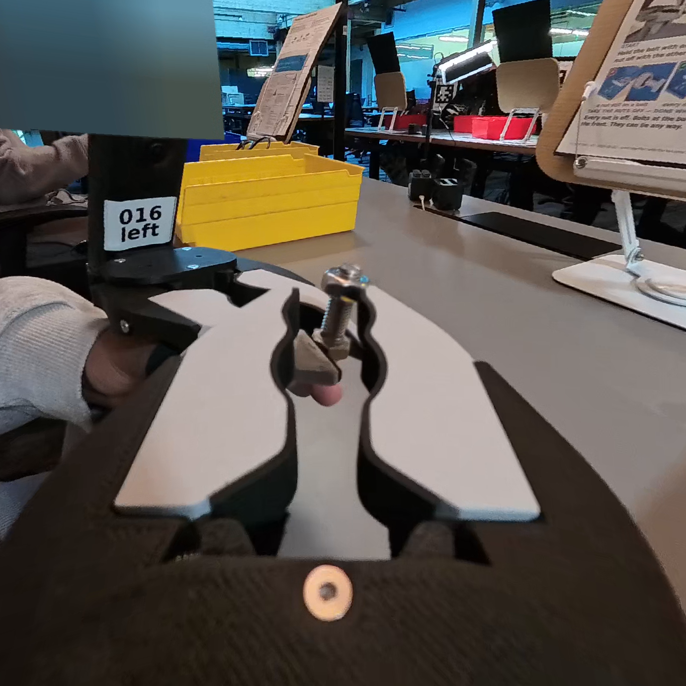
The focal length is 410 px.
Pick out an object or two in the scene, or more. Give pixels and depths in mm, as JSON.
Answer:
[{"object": "document stand", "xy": [683, 289], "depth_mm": 456}]

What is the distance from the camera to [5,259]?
2.888 feet

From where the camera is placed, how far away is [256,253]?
0.59 meters

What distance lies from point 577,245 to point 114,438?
691 millimetres

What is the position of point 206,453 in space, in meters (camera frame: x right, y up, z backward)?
(-0.025, -0.019, -0.073)

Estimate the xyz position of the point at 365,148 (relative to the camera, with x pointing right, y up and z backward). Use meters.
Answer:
(0.170, 1.558, -3.093)

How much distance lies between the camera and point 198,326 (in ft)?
0.51

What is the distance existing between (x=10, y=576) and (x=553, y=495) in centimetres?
8.1

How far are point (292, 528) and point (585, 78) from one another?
1.738 ft

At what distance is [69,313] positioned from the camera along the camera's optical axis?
25.5 centimetres

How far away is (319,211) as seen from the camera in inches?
24.51

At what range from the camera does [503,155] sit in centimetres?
216.6

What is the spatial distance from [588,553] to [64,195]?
1275 millimetres

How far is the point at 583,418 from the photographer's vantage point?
0.977 ft

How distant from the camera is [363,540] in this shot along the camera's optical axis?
0.714ft
